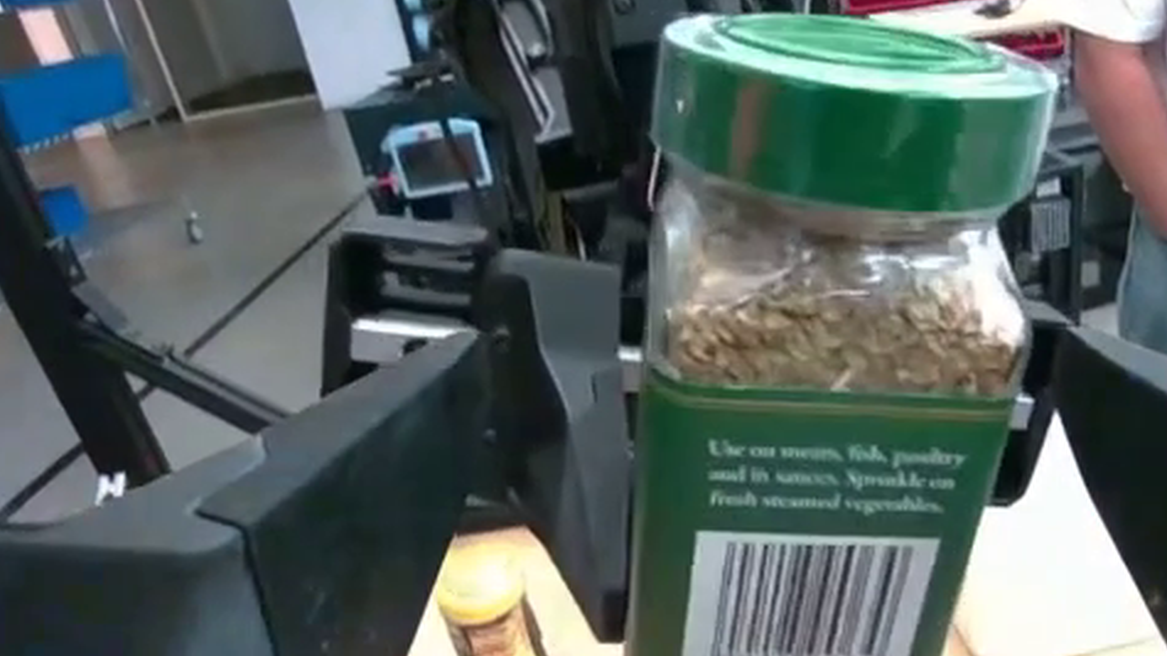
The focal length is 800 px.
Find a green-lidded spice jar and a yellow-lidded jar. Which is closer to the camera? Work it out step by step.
Green-lidded spice jar: at (853, 131), depth ≈ 7.3 cm
Yellow-lidded jar: at (482, 578), depth ≈ 44.7 cm
Comparison: 7.3 < 44.7
Closer to the camera: green-lidded spice jar
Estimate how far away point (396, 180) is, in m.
2.627
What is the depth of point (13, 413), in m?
2.794
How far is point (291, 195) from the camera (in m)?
4.630
